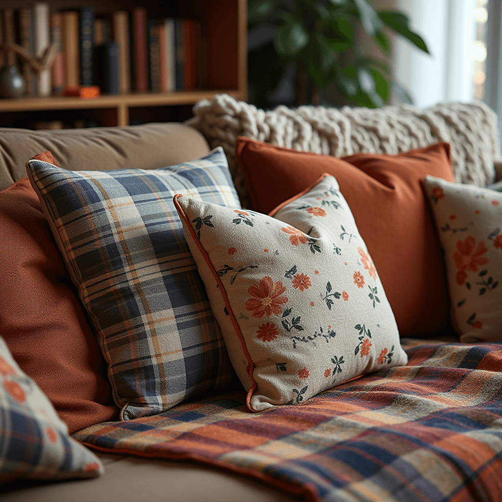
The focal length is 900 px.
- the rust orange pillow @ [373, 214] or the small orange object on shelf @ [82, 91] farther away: The small orange object on shelf
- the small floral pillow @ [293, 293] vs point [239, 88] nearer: The small floral pillow @ [293, 293]
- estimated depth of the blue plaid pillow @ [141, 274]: 1.6 m
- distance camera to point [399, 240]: 2.0 m
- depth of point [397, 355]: 1.8 m
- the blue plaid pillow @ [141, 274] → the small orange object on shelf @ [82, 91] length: 1.3 m
